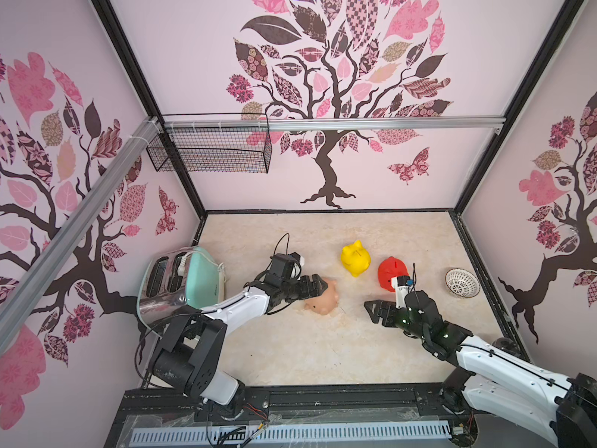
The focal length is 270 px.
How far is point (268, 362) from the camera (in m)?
0.831
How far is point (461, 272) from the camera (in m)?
0.976
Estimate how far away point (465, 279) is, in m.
0.976
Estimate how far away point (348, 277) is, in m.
1.019
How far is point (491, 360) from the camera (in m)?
0.532
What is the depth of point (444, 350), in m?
0.602
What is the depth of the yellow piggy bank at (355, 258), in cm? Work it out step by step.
Physical size ~ 11.9 cm
Edges: (346, 244), (364, 272)
Size in the image = sqrt((364 - 346)**2 + (272 - 244)**2) = 33 px
Depth = focal length * physical size / size in the image = 270 * 11.9 / 33 = 97.4 cm
